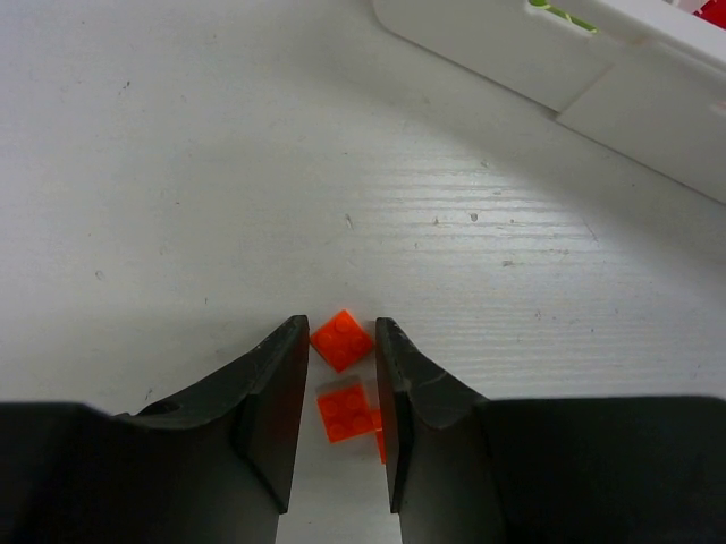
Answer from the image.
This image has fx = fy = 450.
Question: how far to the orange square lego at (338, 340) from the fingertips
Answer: It's 0.7cm.

